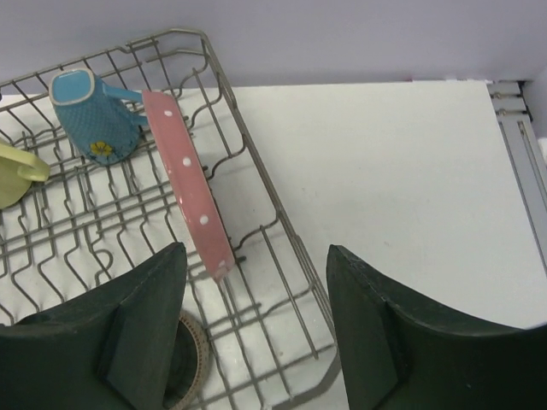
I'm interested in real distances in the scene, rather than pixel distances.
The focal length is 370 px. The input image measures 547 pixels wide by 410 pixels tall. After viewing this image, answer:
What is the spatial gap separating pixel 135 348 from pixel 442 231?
0.441 meters

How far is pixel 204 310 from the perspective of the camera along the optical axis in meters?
0.417

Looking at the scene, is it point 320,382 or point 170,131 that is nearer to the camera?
point 170,131

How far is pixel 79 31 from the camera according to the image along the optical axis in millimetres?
447

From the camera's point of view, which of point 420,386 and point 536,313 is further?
point 536,313

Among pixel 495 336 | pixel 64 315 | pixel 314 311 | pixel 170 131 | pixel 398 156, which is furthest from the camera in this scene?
pixel 398 156

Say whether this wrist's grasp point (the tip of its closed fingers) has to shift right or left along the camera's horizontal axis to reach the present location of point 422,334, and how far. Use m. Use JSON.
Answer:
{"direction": "right", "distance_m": 0.032}

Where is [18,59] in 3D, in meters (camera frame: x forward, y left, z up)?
(0.483, 0.343, 0.196)

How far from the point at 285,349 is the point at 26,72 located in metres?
0.507

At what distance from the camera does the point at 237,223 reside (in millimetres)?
456

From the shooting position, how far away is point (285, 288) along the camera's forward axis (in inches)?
16.77

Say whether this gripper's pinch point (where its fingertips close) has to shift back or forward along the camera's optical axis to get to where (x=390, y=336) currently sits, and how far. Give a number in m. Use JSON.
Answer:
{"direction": "back", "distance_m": 0.072}

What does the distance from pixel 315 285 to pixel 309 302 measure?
0.021 meters

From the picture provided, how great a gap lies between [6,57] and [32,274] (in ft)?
0.960

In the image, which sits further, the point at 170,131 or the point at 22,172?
the point at 22,172

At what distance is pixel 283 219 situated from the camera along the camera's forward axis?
0.445m

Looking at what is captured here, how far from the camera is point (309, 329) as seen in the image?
0.412m

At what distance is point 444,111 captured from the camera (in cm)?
52.7

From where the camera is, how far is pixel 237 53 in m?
0.492

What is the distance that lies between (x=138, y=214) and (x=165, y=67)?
0.679ft

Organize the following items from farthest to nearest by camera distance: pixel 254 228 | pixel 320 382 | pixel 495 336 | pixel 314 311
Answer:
pixel 254 228
pixel 314 311
pixel 320 382
pixel 495 336

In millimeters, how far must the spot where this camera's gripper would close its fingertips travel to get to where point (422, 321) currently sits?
85

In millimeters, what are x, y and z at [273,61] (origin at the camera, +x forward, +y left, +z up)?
(506, 0, 197)

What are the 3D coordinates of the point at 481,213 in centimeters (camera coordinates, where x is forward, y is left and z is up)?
(46.7, -25.9, -1.0)

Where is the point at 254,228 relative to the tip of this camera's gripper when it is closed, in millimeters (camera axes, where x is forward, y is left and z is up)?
(304, 16, -11)

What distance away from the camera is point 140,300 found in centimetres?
9.0

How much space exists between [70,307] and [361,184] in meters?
0.434
